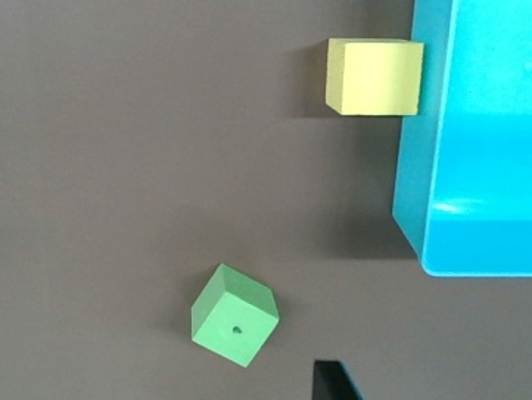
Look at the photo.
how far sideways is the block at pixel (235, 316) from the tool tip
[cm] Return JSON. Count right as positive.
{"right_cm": 5.8}
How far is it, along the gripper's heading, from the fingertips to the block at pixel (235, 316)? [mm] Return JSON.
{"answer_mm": 352}
